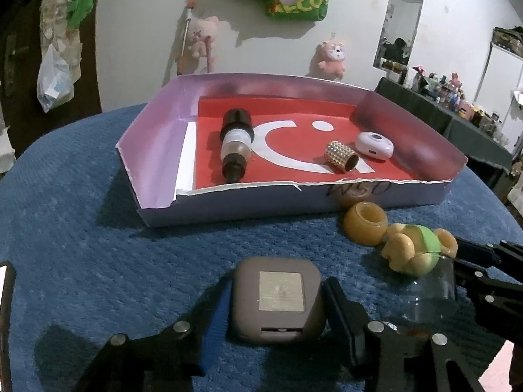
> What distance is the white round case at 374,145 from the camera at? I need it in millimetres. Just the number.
244
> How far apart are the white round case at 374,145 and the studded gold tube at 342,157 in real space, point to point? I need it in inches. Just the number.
2.7
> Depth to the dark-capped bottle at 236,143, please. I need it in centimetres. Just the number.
19.1
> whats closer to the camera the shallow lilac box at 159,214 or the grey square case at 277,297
grey square case
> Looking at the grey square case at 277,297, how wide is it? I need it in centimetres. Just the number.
4.4
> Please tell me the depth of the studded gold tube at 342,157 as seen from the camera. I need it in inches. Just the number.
8.4
